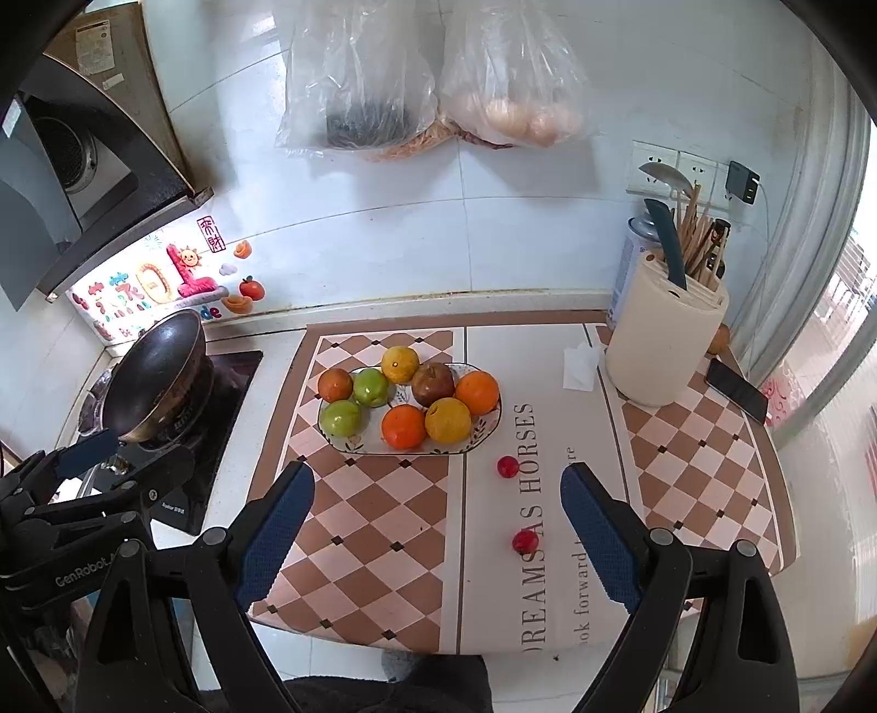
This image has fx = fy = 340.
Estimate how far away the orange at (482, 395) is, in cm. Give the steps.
Physical span ≈ 6.0 cm
Edge pixels: (463, 376), (494, 407)
Apparent span = √((494 − 463)² + (407 − 376)²) = 44 px
Distance from the camera = focal length × physical span / apparent span = 340 × 6.0 / 44 = 46.4 cm
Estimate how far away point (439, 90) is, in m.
0.295
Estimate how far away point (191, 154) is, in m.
0.365
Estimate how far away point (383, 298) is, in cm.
63.4
